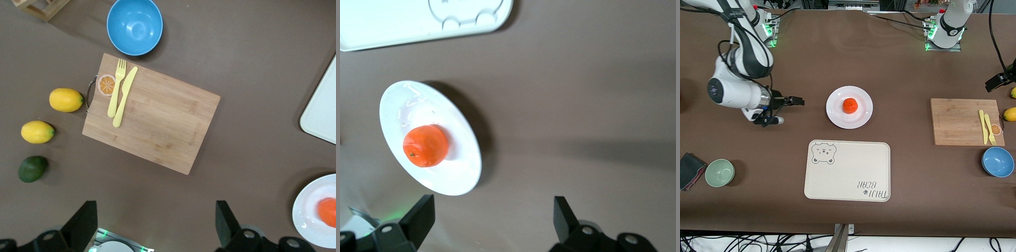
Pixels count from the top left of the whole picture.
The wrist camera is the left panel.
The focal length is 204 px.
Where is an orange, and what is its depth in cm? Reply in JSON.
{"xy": [328, 211], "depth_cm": 54.0}
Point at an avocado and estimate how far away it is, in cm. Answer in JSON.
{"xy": [32, 168], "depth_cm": 57.4}
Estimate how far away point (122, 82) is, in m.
0.543
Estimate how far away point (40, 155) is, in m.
0.624
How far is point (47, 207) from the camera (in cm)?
66.1
